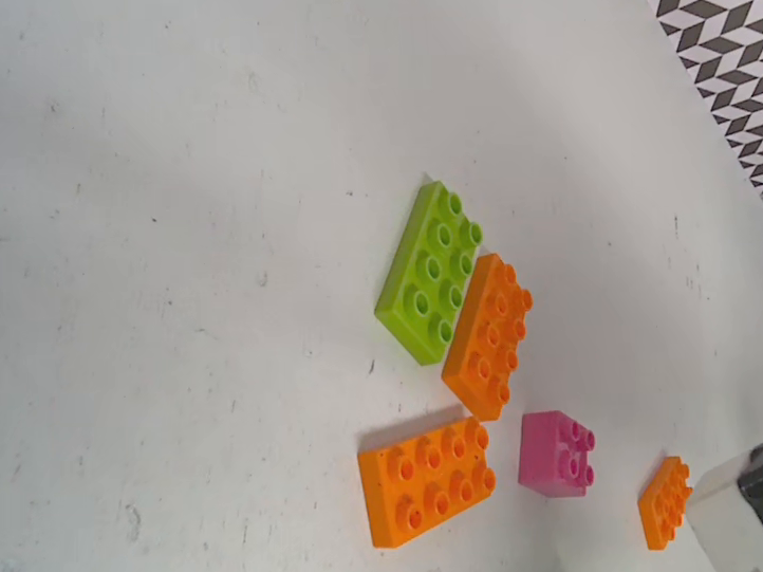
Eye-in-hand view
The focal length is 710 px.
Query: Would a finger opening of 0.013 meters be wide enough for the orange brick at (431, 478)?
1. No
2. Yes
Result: 1
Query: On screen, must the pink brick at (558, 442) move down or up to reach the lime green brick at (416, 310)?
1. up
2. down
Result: 1
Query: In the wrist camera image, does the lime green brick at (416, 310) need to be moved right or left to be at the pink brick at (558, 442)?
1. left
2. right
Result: 2
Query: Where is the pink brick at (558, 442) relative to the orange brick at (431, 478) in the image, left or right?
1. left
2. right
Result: 2
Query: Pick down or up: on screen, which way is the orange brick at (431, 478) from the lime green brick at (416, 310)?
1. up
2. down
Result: 2
